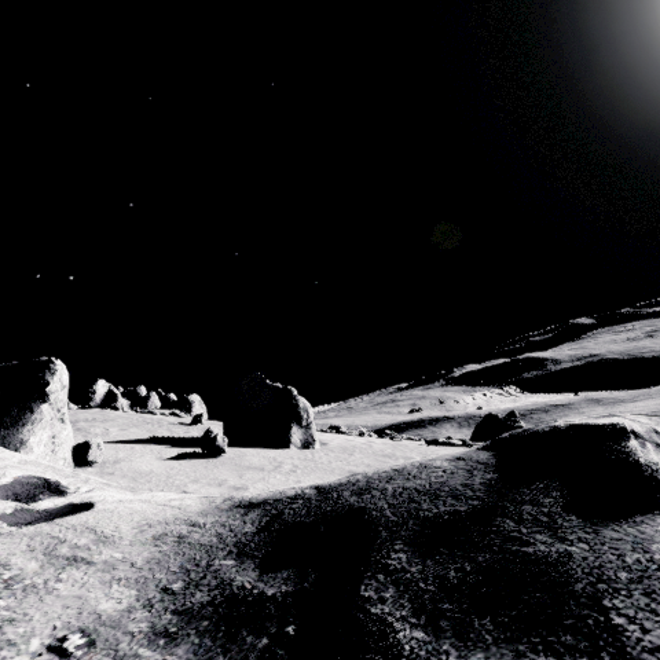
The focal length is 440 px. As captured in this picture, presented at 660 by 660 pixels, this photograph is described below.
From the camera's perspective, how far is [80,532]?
4798 mm

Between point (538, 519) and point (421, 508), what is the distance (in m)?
1.02

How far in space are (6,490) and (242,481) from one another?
15.7ft

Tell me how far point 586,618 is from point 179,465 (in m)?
10.5

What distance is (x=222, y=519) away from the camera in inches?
203

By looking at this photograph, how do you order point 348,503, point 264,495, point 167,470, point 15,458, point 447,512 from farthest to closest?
point 167,470, point 15,458, point 264,495, point 348,503, point 447,512

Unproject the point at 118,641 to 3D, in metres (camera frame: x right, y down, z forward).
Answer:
(-1.46, 2.18, 3.38)

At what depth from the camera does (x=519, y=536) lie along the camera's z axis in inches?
126

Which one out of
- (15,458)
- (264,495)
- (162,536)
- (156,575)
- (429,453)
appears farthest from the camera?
(429,453)

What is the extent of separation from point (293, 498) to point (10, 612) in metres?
2.57

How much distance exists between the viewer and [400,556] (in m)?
3.46

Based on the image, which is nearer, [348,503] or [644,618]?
[644,618]

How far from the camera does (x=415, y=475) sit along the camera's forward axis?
188 inches

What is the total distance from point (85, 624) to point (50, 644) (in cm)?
23

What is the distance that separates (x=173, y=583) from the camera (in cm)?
397

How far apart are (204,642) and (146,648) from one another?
40cm

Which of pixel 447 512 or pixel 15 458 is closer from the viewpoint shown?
pixel 447 512

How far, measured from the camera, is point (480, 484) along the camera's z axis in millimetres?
4104

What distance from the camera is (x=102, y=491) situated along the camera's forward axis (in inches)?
245

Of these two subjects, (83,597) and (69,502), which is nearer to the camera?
(83,597)

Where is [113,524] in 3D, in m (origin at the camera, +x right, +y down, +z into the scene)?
(-2.27, 2.06, 5.04)

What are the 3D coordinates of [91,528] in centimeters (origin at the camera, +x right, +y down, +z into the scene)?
(-243, 204, 490)

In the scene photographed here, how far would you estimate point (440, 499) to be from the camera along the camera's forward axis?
4032mm
